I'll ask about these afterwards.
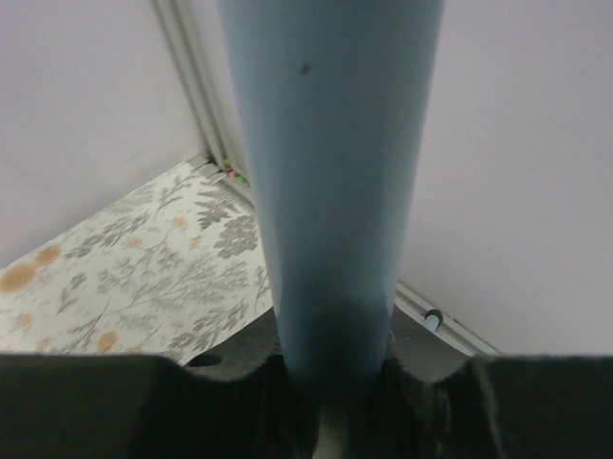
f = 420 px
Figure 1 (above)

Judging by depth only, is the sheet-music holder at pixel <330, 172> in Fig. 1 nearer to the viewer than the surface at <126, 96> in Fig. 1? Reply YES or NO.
YES

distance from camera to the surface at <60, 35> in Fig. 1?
approximately 17.9 inches

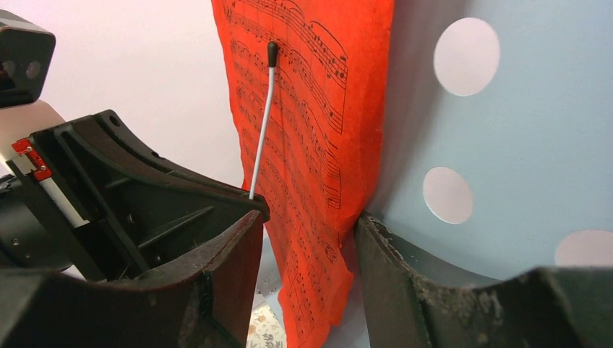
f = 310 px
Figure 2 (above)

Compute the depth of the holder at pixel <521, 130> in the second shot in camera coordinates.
approximately 3.0 inches

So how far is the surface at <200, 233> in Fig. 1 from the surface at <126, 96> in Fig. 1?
approximately 7.6 inches

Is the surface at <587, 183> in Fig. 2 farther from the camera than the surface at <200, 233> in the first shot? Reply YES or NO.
NO

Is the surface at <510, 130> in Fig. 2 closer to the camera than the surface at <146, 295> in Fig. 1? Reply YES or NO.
YES

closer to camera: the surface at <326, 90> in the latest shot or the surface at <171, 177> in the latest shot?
the surface at <326, 90> in the latest shot

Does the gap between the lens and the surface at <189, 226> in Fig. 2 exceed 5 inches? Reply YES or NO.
YES

